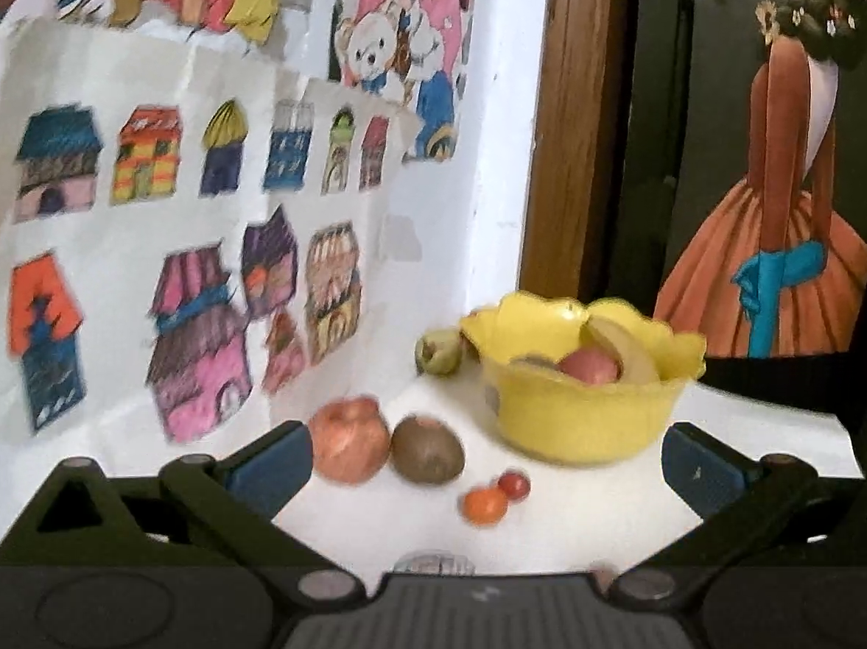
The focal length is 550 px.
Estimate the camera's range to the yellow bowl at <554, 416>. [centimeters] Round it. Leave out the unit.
41
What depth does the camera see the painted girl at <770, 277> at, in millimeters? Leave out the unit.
985
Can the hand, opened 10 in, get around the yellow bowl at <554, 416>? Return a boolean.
true
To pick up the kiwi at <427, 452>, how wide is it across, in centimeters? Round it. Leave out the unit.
5
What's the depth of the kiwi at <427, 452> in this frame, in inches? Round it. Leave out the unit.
15
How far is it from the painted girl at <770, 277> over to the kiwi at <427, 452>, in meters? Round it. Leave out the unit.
0.87
